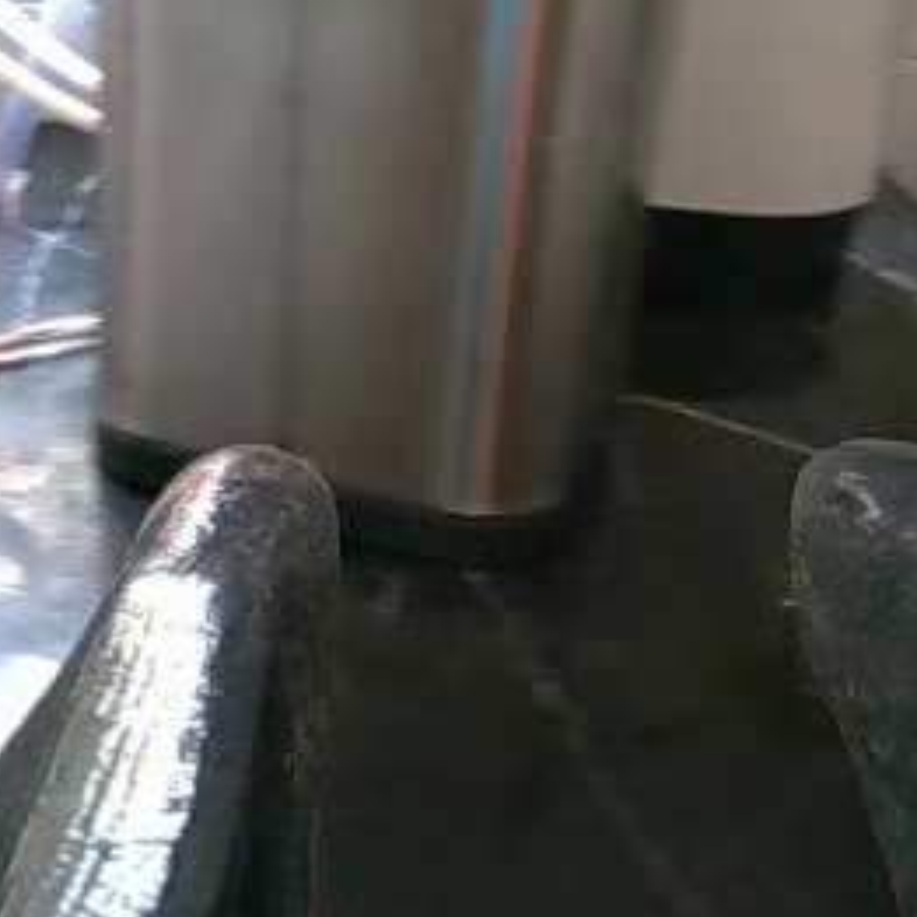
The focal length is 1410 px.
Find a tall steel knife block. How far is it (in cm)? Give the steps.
Pixel: (351, 29)
Edge pixels: (105, 47), (633, 57)
Apparent span = √((633 - 105)² + (57 - 47)²) = 528 px
True span ≈ 10.4 cm
Depth = focal length · true span / apparent span = 1410 · 10.4 / 528 = 27.8 cm
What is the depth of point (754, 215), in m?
0.43
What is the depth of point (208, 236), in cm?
28.1
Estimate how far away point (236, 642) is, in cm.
6.9
